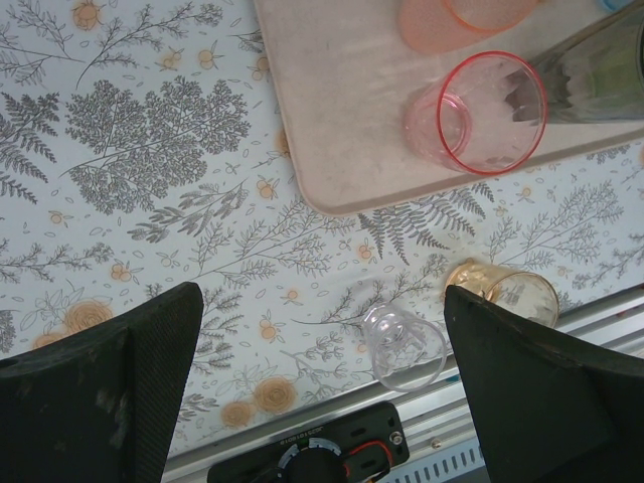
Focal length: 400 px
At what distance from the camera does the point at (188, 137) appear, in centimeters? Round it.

It's 33 cm away.

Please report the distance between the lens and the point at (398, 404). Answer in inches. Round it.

The point at (398, 404) sits about 16 in away.

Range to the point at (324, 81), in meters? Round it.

Approximately 0.34 m.

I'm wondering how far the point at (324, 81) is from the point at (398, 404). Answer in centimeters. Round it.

It's about 33 cm.

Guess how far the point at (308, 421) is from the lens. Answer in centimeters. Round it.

40 cm, roughly.

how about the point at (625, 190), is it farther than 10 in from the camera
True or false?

true

